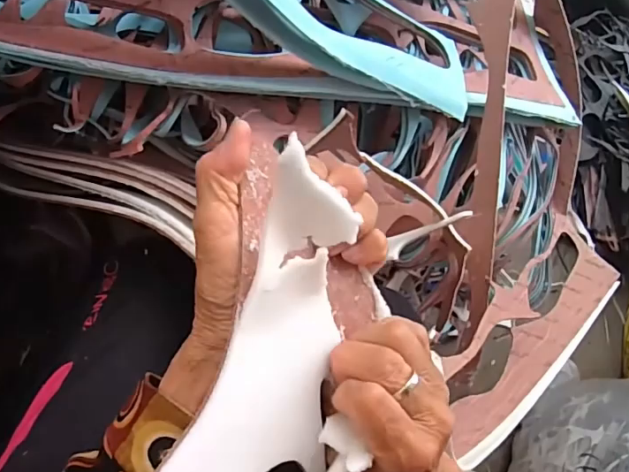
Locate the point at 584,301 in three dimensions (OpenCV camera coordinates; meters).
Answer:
(0.393, 0.076, 0.714)

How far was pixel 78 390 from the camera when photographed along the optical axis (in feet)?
1.282

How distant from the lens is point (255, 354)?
0.223m

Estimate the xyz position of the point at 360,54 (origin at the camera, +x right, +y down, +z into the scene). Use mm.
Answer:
(46, -168, 484)

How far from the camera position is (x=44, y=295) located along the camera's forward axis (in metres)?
0.682

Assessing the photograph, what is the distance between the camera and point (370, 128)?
2.124ft

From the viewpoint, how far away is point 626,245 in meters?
1.275

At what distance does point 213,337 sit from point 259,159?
0.871 feet

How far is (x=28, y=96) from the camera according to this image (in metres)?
0.468

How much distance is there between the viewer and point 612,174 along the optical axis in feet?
4.171

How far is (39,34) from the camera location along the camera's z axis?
35.7cm

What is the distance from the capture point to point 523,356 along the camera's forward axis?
62.6 centimetres

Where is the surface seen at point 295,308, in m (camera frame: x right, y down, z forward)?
(-0.008, 0.032, 0.237)
